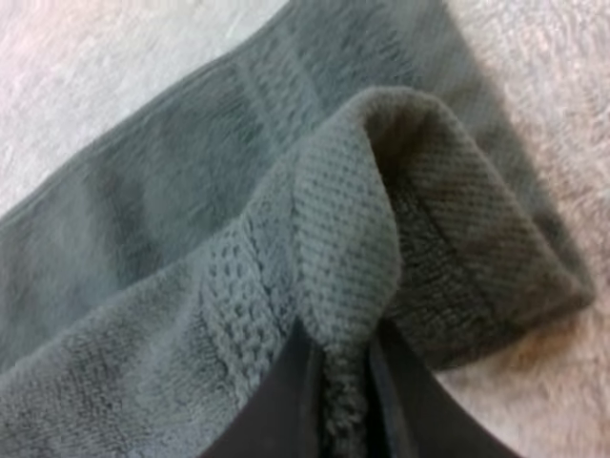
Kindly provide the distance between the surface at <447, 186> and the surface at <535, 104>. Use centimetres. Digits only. 4.8
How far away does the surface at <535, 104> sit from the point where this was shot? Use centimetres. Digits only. 15.0
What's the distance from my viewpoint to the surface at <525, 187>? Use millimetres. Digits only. 122
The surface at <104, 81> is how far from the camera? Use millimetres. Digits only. 228
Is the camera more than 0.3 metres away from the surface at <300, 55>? No
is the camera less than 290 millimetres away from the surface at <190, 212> Yes
